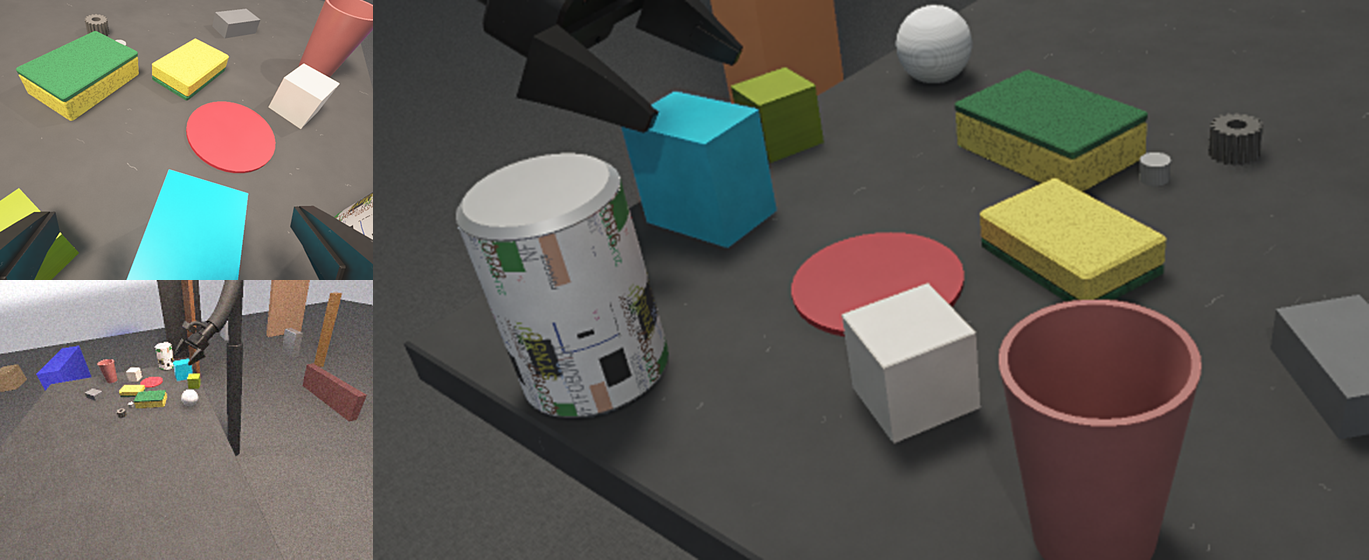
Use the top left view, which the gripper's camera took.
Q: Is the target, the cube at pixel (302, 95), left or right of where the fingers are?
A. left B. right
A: B
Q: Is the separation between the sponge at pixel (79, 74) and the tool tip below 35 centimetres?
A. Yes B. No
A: A
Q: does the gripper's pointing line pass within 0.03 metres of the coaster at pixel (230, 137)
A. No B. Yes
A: A
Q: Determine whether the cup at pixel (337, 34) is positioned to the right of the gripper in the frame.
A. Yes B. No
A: A
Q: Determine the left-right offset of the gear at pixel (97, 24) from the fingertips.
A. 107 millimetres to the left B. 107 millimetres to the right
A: A
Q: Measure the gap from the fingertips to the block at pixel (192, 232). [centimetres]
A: 1.7 centimetres
